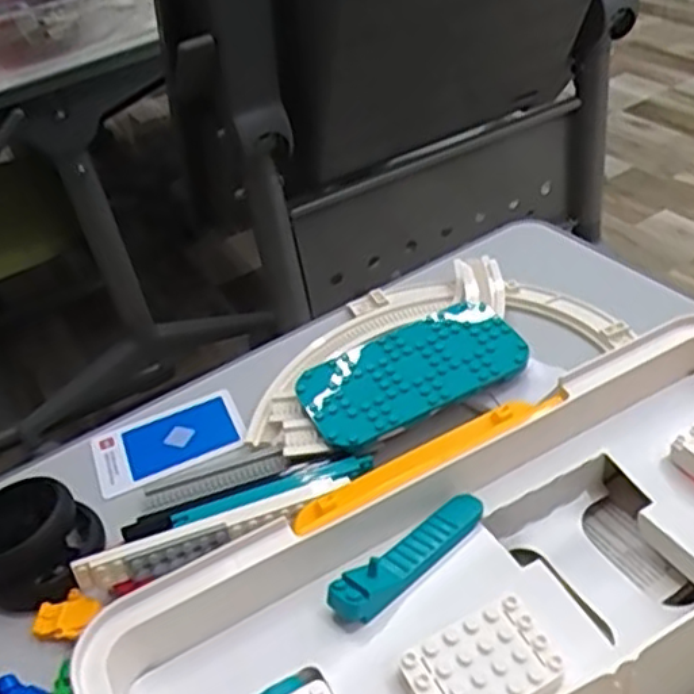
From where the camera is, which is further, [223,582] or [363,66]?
[363,66]

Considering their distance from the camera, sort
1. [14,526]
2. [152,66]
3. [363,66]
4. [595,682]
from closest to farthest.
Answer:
[595,682], [14,526], [363,66], [152,66]

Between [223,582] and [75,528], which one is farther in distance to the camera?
[75,528]

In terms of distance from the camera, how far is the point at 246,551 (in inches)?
11.73

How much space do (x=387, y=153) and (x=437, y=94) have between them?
0.108 metres

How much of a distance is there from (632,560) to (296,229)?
903 mm

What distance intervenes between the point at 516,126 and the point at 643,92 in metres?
1.429

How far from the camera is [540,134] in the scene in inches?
51.10

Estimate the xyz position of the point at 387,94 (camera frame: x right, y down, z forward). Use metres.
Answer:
(0.054, -0.335, 1.072)

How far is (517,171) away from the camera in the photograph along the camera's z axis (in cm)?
131.3

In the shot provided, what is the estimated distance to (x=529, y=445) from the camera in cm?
33.7

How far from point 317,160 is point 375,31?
0.622ft

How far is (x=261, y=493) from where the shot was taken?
40.3cm

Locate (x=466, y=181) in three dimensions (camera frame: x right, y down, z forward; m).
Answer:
(0.188, -0.261, 1.276)

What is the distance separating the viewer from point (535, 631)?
26.4 centimetres

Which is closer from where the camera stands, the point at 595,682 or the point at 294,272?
the point at 595,682

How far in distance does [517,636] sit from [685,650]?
54 mm

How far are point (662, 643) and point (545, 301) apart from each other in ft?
0.982

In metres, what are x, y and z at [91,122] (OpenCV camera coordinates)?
(-0.381, -0.335, 1.219)

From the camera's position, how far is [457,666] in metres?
0.257

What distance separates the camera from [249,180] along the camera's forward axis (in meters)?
1.060

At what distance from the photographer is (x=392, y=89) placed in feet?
3.518

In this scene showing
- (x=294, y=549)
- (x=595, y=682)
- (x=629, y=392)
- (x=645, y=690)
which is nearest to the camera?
(x=595, y=682)
